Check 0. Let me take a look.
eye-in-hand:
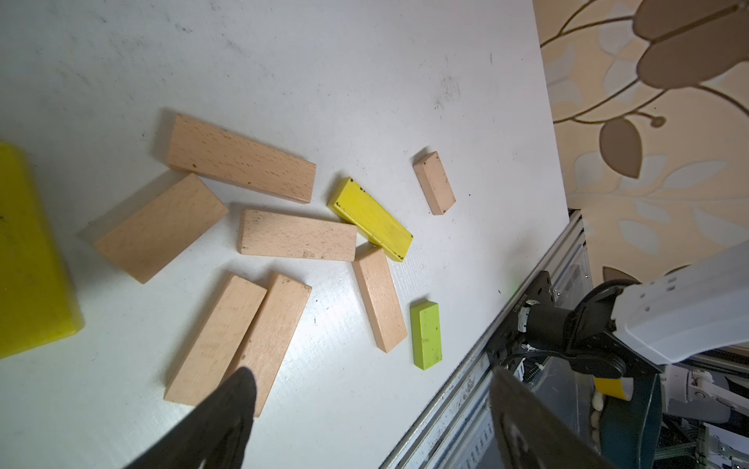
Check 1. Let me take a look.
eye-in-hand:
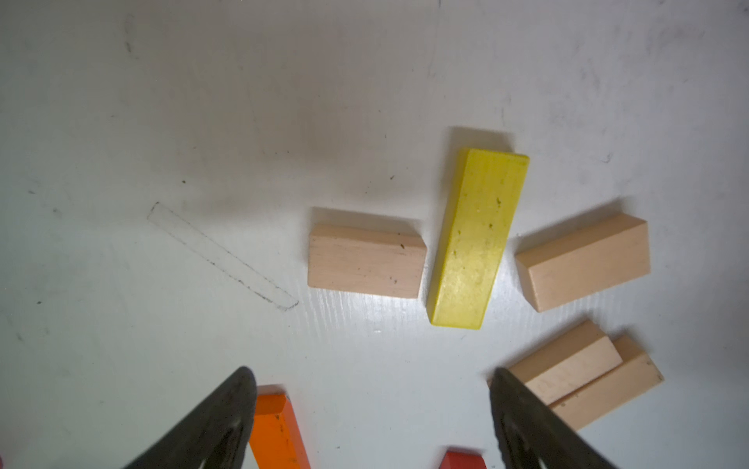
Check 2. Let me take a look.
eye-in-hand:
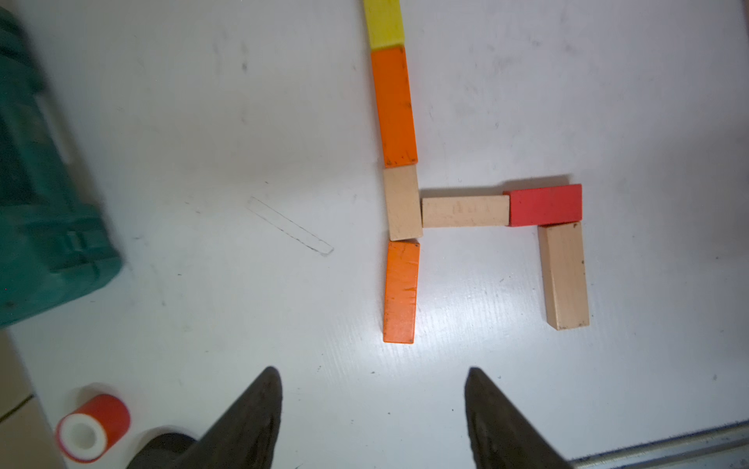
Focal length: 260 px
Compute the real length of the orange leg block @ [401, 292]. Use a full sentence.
From one end to the other, the orange leg block @ [401, 292] is roughly 9 cm.
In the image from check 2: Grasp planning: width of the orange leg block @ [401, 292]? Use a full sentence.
Side to side, the width of the orange leg block @ [401, 292] is about 3 cm.
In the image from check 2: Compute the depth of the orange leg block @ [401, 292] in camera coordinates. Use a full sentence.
The distance between the lens and the orange leg block @ [401, 292] is 24 cm.
